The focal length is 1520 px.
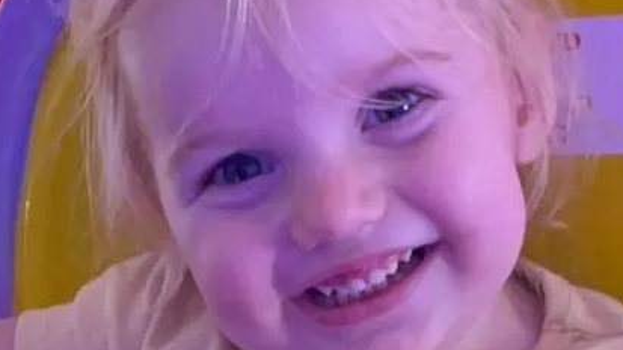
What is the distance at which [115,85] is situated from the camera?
1.87 feet

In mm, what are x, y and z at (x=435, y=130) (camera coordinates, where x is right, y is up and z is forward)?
(42, 15, 516)

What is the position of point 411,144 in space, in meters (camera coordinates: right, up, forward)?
(0.03, 0.01, 0.51)

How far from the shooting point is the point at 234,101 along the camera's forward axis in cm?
51

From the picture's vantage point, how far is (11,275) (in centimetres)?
68

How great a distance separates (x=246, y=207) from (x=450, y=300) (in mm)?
78

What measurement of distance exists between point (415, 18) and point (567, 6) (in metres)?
0.09

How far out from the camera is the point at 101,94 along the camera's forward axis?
590mm

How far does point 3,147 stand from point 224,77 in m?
0.20

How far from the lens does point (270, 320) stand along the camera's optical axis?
52 cm

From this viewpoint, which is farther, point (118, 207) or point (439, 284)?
point (118, 207)

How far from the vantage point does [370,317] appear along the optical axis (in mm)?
519

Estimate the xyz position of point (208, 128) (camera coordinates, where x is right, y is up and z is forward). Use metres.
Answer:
(-0.03, 0.02, 0.51)

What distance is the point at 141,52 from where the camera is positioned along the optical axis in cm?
53

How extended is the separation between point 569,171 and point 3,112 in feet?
0.83

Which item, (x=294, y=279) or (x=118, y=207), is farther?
(x=118, y=207)

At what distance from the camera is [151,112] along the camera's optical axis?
0.53 m

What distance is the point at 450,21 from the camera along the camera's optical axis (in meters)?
0.53

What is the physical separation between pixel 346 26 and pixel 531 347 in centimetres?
15

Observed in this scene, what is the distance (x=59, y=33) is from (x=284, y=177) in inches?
7.3
